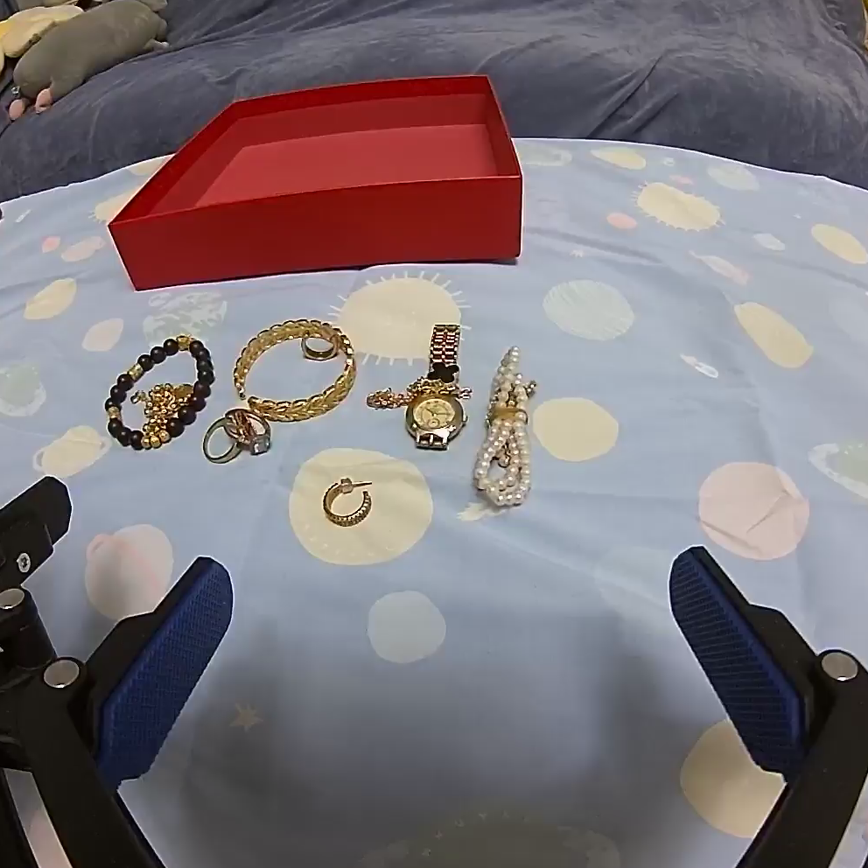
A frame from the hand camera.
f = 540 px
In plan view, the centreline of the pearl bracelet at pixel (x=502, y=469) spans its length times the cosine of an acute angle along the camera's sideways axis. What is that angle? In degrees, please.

78

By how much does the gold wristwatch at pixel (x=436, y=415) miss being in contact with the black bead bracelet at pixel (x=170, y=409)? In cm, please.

7.7

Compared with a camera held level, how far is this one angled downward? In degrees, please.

52

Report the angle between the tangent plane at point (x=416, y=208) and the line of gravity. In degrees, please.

0

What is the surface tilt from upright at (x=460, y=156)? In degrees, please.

88

